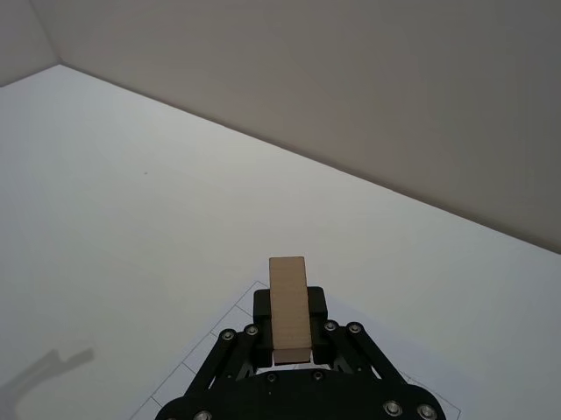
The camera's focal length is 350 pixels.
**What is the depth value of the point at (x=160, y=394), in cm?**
26.9 centimetres

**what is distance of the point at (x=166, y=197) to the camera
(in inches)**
16.5 inches

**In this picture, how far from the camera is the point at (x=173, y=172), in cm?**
45.1 centimetres

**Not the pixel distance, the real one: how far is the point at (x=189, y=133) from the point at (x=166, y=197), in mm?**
134 millimetres

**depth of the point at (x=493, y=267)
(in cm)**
32.3 centimetres

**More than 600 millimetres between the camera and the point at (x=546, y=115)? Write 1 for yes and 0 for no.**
0

